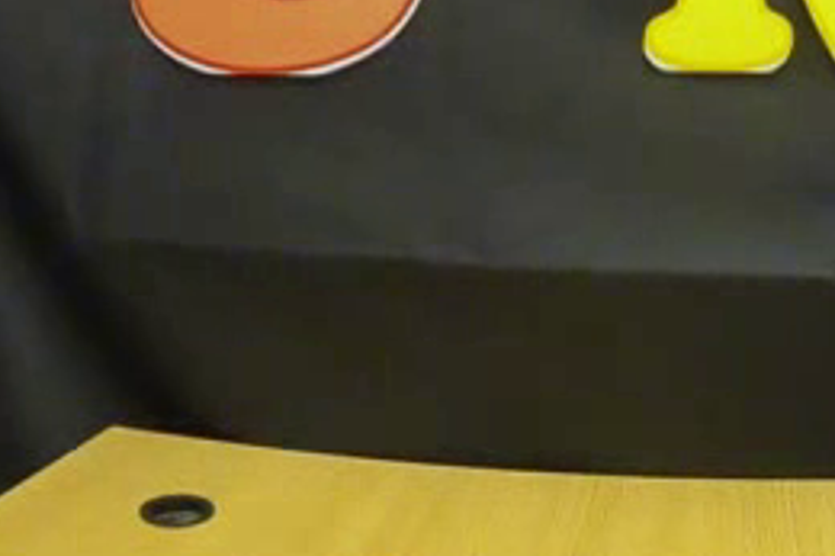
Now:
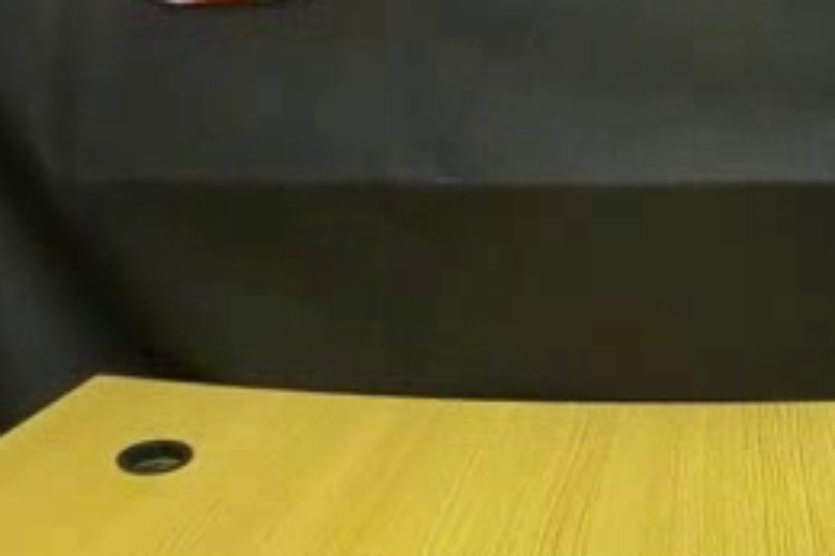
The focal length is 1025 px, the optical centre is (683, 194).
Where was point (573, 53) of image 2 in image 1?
[594, 145]
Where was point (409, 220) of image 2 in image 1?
[428, 295]
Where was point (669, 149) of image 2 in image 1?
[680, 239]
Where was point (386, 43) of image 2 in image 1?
[415, 126]
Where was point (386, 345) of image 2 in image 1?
[400, 412]
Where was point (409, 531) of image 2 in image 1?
out of view
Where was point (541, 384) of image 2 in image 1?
[546, 454]
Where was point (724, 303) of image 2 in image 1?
[724, 385]
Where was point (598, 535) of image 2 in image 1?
out of view
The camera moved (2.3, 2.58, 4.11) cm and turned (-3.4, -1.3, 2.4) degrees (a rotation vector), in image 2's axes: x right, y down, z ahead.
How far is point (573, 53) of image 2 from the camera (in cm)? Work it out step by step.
In image 1: (594, 145)
Lens distortion: too large to triangulate
Depth by eye ≈ 66.5 cm
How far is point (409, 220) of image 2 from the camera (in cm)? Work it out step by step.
In image 1: (428, 295)
Lens distortion: too large to triangulate
Depth by eye ≈ 67.9 cm
